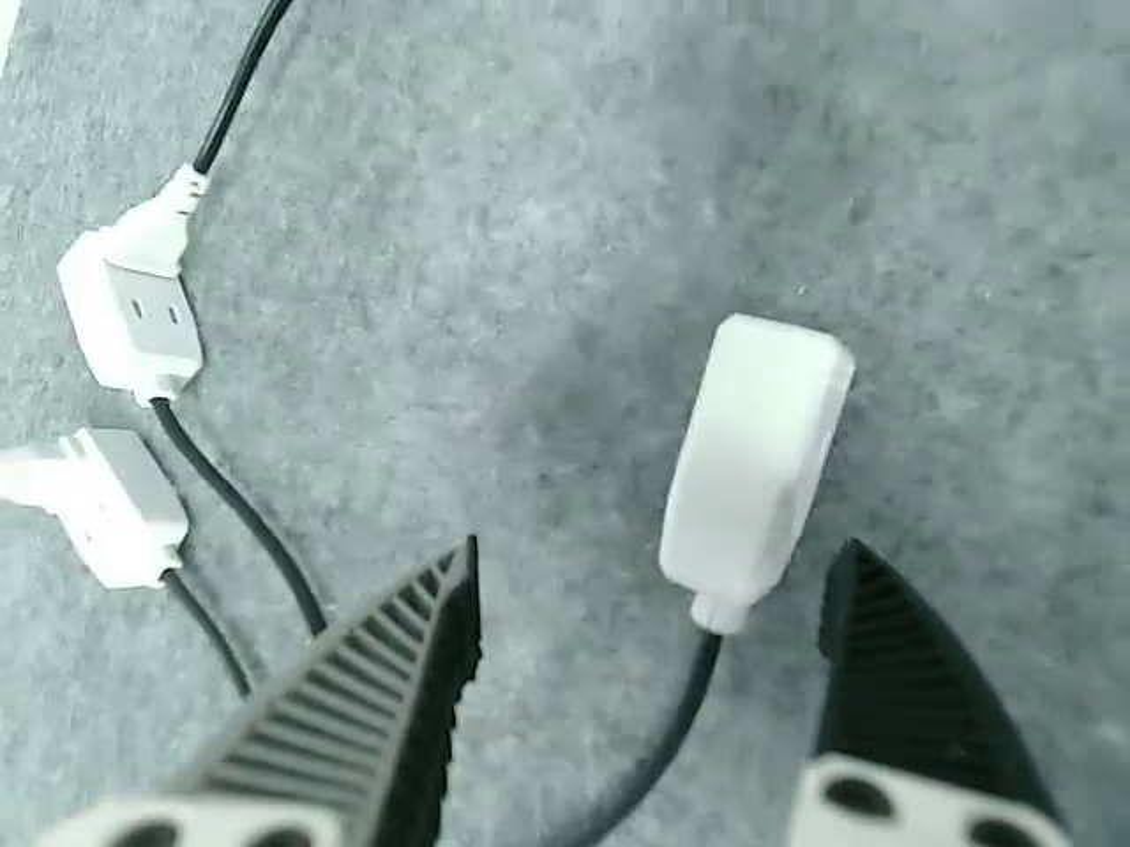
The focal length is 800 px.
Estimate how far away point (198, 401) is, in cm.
20.7
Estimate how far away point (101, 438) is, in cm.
21.5
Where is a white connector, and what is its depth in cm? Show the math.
Position in the image: (756, 442)
Edge pixels: (699, 624), (793, 324)
Apparent size = √((793 - 699)² + (624 - 324)²) = 314 px
Actual size ≈ 5.3 cm
Distance = focal length × actual size / apparent size = 800 × 5.3 / 314 = 13.5 cm
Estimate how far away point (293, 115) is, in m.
0.190
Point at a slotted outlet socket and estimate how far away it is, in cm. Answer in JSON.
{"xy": [133, 318], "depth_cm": 20.4}
